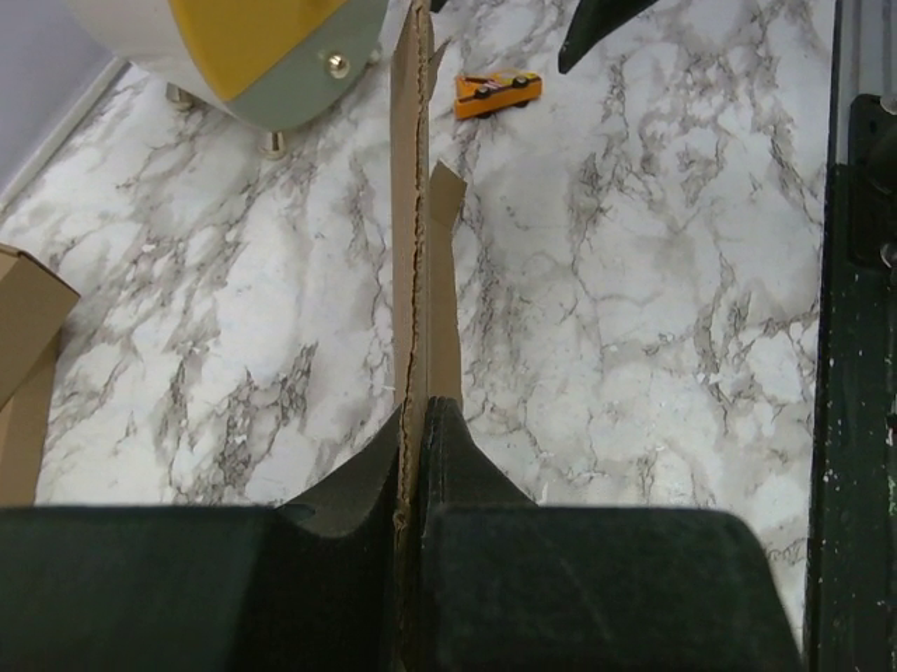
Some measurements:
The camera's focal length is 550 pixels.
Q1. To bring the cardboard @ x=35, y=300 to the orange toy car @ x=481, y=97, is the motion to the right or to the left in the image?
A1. right

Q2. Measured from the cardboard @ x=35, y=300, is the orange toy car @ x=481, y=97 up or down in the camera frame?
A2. up

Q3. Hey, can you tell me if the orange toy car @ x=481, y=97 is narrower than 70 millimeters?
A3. yes

